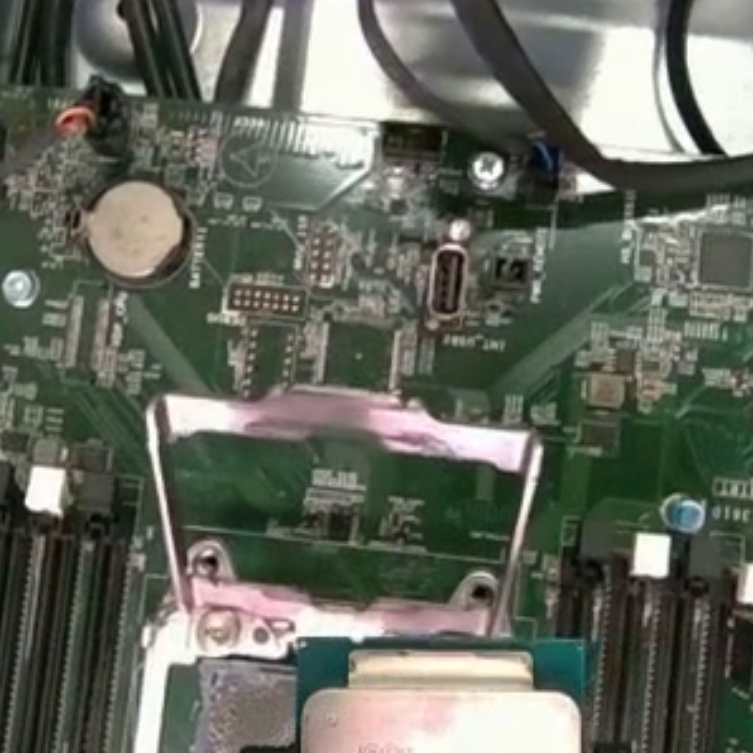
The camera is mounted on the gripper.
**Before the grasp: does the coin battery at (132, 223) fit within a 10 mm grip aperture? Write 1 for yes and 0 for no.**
0

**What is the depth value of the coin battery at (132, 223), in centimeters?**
21 cm

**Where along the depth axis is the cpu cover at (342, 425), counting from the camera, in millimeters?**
207 mm

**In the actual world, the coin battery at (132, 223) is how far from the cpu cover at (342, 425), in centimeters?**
6 cm

